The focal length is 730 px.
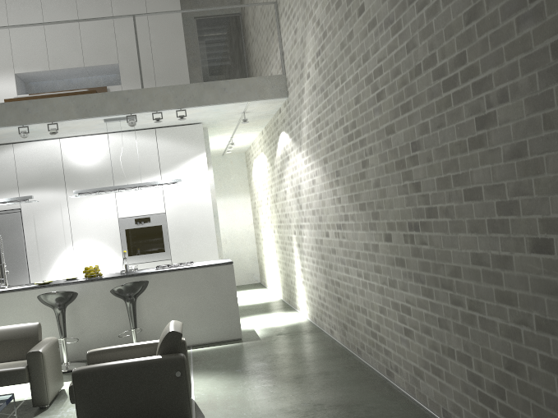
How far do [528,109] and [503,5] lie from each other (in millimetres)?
503

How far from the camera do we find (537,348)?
11.0 feet

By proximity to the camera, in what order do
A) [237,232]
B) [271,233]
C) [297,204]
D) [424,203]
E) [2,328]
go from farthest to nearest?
[237,232] → [271,233] → [297,204] → [2,328] → [424,203]

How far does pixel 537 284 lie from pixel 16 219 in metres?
8.76

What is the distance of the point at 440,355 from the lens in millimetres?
4708

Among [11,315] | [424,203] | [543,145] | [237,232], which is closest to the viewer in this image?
[543,145]

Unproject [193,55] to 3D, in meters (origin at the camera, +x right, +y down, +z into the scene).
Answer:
(-1.62, -2.90, 13.83)

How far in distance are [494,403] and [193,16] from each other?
37.2 feet

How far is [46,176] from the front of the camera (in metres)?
10.6

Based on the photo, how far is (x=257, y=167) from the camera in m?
14.4

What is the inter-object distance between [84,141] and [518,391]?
8372 millimetres

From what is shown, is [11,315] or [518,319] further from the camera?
[11,315]

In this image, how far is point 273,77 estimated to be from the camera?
954 centimetres

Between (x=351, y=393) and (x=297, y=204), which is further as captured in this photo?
(x=297, y=204)

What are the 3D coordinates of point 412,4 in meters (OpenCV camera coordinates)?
(0.81, -1.24, 4.49)

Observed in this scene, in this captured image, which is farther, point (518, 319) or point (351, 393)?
point (351, 393)

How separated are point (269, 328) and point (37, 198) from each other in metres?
3.93

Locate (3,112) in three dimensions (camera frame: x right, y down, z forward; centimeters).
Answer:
(-345, -122, 910)

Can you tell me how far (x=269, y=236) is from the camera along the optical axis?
13630 millimetres

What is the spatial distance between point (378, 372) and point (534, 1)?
13.2 feet

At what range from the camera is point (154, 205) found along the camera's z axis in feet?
35.4

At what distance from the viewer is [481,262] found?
12.7 feet

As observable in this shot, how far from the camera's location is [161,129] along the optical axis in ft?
35.5
